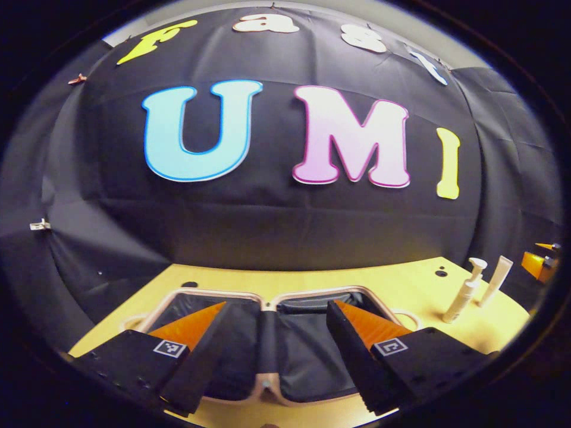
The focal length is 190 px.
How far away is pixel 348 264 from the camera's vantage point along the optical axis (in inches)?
23.26

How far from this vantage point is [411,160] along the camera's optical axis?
0.476 metres

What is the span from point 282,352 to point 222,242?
1.227 feet

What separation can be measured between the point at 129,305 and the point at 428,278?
939mm

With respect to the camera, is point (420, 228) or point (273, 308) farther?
point (420, 228)

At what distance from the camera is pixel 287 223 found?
50.7cm

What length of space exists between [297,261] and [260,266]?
0.389 ft

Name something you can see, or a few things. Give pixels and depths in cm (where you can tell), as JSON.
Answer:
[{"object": "white pump bottle", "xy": [465, 290]}, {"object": "white tube", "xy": [495, 279]}, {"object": "wooden table", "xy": [404, 290], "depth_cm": 45.6}, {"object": "suitcase", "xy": [308, 356], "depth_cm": 24.2}]

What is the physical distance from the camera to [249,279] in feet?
1.778

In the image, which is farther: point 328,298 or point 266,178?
point 266,178

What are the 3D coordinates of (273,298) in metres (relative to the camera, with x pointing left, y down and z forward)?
(0.023, 0.205, 0.369)

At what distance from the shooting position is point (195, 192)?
44.4cm

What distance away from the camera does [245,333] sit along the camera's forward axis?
0.274 meters

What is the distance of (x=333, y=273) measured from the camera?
1.935 ft

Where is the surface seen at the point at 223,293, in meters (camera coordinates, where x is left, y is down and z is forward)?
(0.139, 0.203, 0.379)

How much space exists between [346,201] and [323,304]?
302 millimetres

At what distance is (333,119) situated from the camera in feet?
1.376

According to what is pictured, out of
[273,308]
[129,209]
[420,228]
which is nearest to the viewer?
[273,308]
